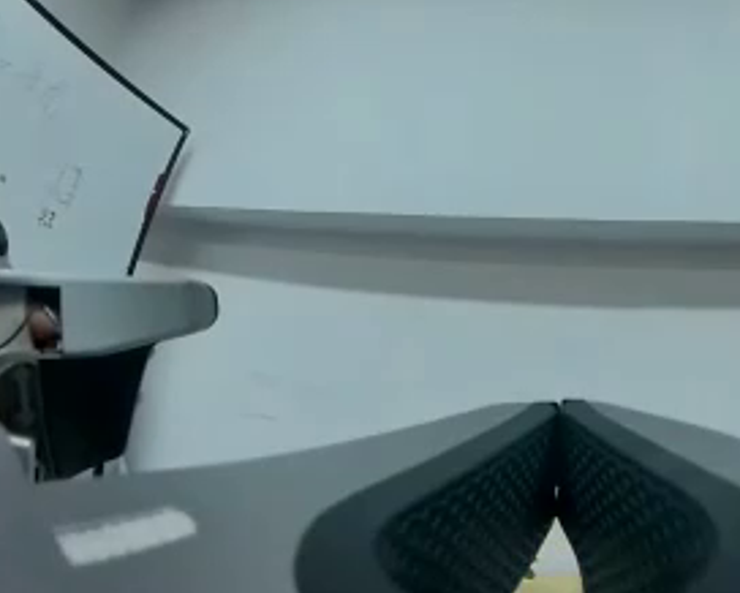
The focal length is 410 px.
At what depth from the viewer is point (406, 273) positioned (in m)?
1.037

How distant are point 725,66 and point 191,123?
5.319 ft

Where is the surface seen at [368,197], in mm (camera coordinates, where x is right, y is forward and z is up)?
(-10, 955, 222)

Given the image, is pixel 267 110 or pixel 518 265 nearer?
pixel 518 265

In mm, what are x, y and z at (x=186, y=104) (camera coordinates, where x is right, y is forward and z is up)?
(-693, 1446, 627)

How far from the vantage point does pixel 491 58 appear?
3.002 ft

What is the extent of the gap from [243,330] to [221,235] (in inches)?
12.93

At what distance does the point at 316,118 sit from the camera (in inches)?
43.83

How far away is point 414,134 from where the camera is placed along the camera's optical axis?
0.949 metres

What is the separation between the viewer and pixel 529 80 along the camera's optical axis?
2.774 ft

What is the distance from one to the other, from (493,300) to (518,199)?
0.248 meters

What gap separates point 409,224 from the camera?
3.145 ft

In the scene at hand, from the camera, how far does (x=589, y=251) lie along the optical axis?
832 millimetres

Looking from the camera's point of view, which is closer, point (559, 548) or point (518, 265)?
point (559, 548)

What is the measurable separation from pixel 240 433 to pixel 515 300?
0.787m

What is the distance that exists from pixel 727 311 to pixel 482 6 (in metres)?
1.071

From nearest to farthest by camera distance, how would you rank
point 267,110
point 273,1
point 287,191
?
1. point 287,191
2. point 267,110
3. point 273,1

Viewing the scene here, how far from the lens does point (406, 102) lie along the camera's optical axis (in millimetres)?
992

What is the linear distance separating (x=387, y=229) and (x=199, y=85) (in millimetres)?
985

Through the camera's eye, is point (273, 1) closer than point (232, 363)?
No

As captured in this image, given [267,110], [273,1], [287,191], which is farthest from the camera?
[273,1]

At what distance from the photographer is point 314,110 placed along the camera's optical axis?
3.709ft

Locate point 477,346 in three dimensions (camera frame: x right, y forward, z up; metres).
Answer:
(0.229, 0.913, -0.116)
